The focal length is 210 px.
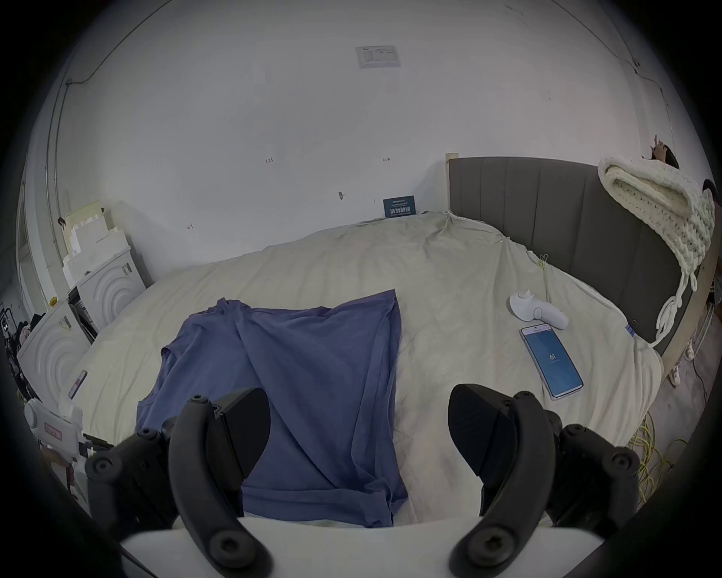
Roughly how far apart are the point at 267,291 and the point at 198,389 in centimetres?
35.9

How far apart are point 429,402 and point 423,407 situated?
10 millimetres

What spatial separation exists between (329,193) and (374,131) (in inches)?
16.49

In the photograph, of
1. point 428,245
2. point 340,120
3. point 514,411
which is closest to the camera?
point 514,411

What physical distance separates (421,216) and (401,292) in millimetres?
656

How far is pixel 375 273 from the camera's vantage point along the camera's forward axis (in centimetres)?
59.1

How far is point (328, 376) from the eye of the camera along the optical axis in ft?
1.072

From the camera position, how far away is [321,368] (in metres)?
0.338

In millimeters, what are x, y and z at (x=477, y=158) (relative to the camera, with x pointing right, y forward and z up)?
(473, 687, 538)

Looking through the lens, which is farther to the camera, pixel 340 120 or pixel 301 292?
pixel 340 120

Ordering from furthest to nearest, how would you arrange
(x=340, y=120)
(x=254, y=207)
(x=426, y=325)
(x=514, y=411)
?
(x=254, y=207)
(x=340, y=120)
(x=426, y=325)
(x=514, y=411)

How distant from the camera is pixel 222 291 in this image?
26.63 inches

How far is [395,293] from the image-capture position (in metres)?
0.467

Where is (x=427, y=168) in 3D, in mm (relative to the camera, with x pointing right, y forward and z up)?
(369, 1035, 673)

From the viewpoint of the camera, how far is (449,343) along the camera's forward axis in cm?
34.2

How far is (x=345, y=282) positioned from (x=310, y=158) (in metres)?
0.803

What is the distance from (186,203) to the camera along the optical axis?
0.964m

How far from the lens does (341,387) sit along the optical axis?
0.309 metres

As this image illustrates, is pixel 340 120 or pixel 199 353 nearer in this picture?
pixel 199 353

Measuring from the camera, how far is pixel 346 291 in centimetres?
53.5

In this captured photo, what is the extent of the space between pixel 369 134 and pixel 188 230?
1.238m

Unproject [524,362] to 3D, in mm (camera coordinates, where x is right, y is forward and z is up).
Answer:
(265, 269, -118)

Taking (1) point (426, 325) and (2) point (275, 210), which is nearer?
(1) point (426, 325)
